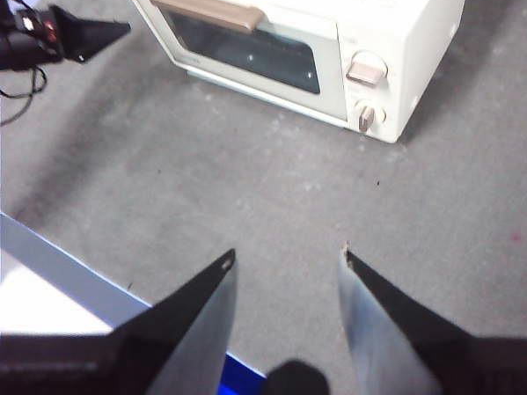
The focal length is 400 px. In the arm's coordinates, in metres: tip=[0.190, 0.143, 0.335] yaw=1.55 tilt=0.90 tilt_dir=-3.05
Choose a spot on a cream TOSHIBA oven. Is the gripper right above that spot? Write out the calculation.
Cream TOSHIBA oven: at (343, 49)
Going straight down, the gripper lands at: (331, 362)
Gap right in the image ~ 0.032 m
Gap up in the image ~ 0.256 m
Image right, in the arm's axes = (cos(yaw), sin(yaw)) = (cos(1.55), sin(1.55)) = (0.021, 1.000)
Image up, in the arm's axes = (-sin(yaw), cos(yaw)) = (-1.000, 0.021)
Move = gap right * image right + gap up * image up = 0.032 * (0.021, 1.000) + 0.256 * (-1.000, 0.021) = (-0.255, 0.037) m
New position = tip + move = (0.190, 0.143) + (-0.255, 0.037) = (-0.065, 0.180) m
Length of the move = sqrt((-0.255)**2 + 0.037**2) = 0.258 m
Lined up (within 0.02 m)? 0.258 >= 0.02, so no
